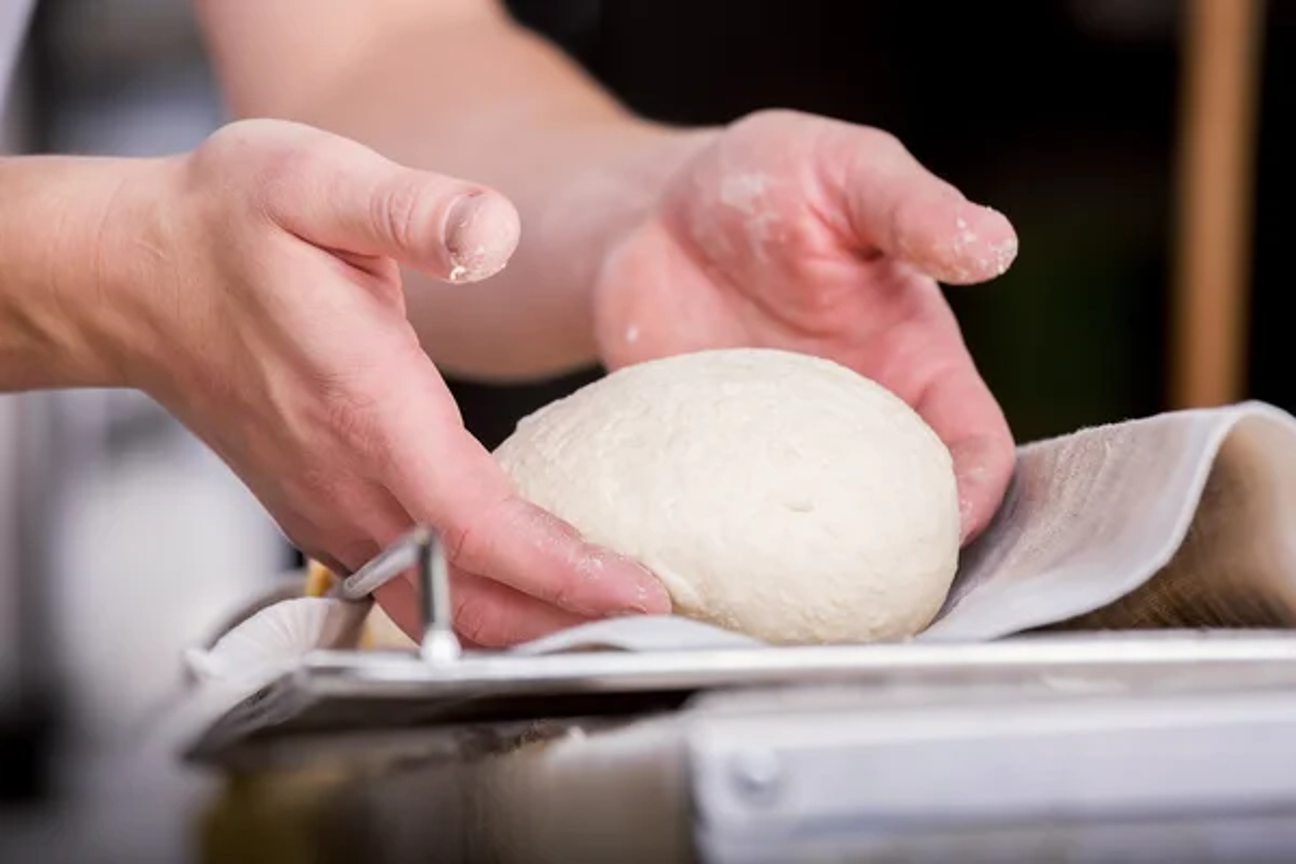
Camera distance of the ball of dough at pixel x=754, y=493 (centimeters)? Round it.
74
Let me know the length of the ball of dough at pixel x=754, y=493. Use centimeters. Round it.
14
